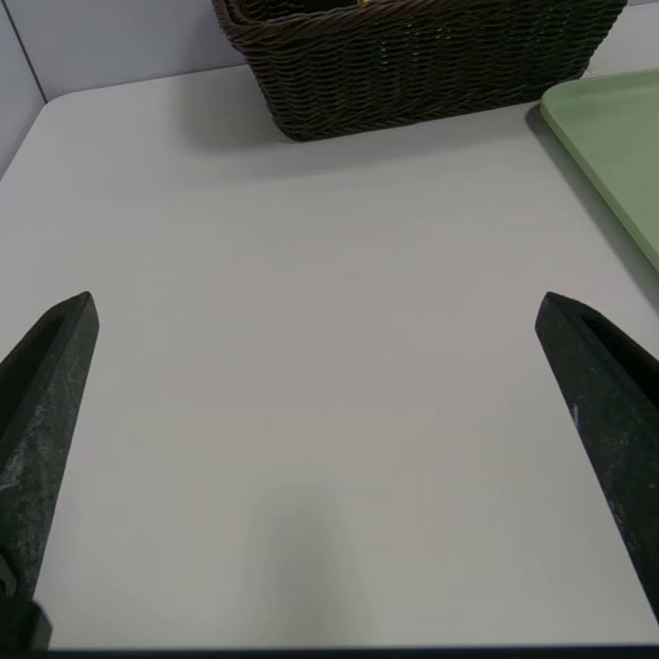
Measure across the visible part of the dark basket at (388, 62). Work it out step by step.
True size ≈ 23.8 cm
Edges: (252, 70), (584, 70)
Apparent size = 584 - 252 = 332 px
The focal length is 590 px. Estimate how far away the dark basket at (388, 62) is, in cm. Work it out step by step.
Distance from the camera = focal length * true size / apparent size = 590 * 23.8 / 332 = 42.3 cm
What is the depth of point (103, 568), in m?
0.243
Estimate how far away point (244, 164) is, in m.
0.436
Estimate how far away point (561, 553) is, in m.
0.219
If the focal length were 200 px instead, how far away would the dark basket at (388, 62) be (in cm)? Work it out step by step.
Distance from the camera = focal length * true size / apparent size = 200 * 23.8 / 332 = 14.3 cm
